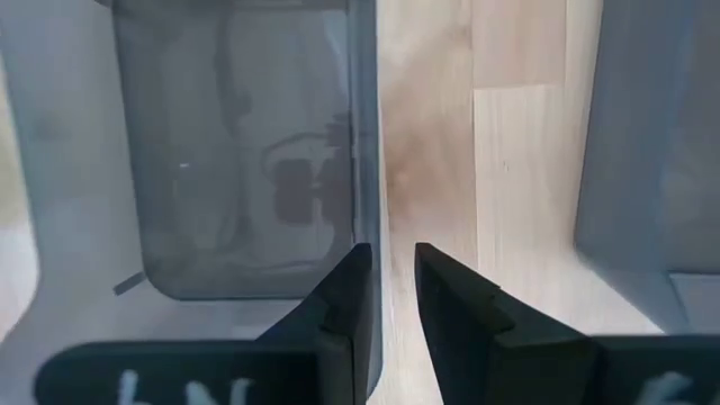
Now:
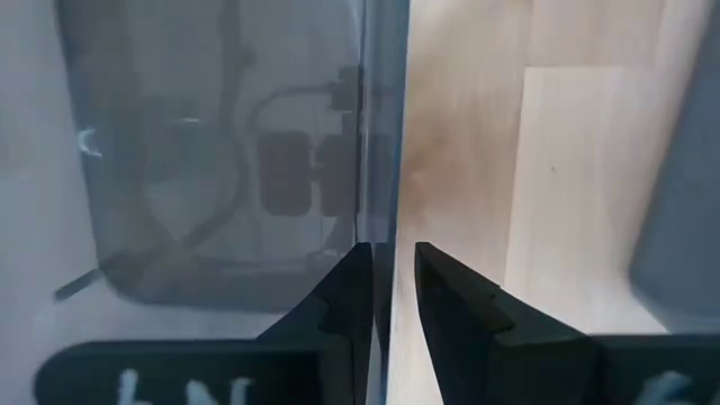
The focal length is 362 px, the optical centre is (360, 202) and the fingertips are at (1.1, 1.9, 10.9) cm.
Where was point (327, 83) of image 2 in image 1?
[324, 126]
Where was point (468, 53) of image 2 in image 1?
[429, 82]
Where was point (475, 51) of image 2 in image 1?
[434, 80]
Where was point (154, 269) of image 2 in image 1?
[189, 271]
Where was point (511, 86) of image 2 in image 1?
[464, 104]
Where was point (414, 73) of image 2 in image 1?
[389, 99]
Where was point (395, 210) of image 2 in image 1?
[378, 214]
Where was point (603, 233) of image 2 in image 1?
[550, 213]
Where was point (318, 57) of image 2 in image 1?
[315, 106]
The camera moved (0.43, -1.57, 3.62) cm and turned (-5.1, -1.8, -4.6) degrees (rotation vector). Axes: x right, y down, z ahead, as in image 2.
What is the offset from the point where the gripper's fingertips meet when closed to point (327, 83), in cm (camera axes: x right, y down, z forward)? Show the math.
In image 1: (324, 126)
Lens distortion: small
With the camera's turn undone = (324, 126) rotated by (5.1, 1.8, 4.6) degrees = (342, 90)
Shift in x = 342 - 327 = 15 px
Pixels from centre = 342 - 360 = -18 px
Depth = (focal length * move right - pixels from centre * move ahead) / shift = (362 * 0.43 - (-18) * 3.62) / 15 = (155.66 - (-65.16)) / 15 = 220.82 / 15 = 14.7 cm
Right of the camera = (x - centre x) * depth / focal length = (327 - 360) * 14.7 / 362 = -1.3 cm
Down from the camera = (y - centre y) * depth / focal length = (83 - 202) * 14.7 / 362 = -4.8 cm
Offset = (right, down, depth) - fingertips = (-1.3, -4.8, 14.7) - (1.1, 1.9, 10.9) = (-2.4, -6.7, 3.8) cm
Is that point where the fingertips would close? no
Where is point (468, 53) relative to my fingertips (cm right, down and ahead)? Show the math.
In image 1: (429, 82)
Lens distortion: small
With the camera's turn undone = (429, 82) rotated by (5.1, 1.8, 4.6) degrees = (455, 51)
Shift in x = 455 - 468 = -13 px
Pixels from centre = 455 - 360 = 95 px
Depth = (focal length * move right - pixels from centre * move ahead) / shift = (362 * 0.43 - 95 * 3.62) / (-13) = (155.66 - 343.9) / (-13) = -188.24 / (-13) = 14.5 cm
Right of the camera = (x - centre x) * depth / focal length = (468 - 360) * 14.5 / 362 = 4.3 cm
Down from the camera = (y - centre y) * depth / focal length = (53 - 202) * 14.5 / 362 = -6.0 cm
Offset = (right, down, depth) - fingertips = (4.3, -6.0, 14.5) - (1.1, 1.9, 10.9) = (3.2, -7.9, 3.6) cm
Is that point where the fingertips would close? no
